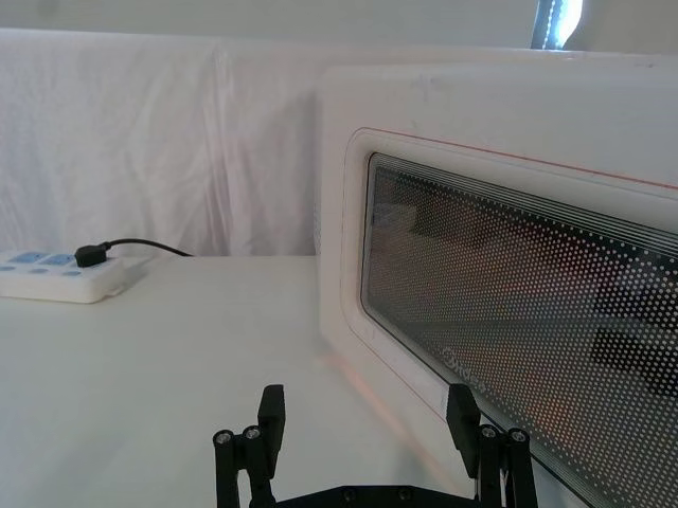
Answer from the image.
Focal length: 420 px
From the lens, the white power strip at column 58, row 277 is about 472 mm away.
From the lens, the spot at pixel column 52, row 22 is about 687 mm away.
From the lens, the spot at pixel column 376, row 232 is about 305 mm away.
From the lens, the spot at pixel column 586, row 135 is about 158 mm away.
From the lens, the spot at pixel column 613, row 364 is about 169 mm away.
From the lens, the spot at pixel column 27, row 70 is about 574 mm away.
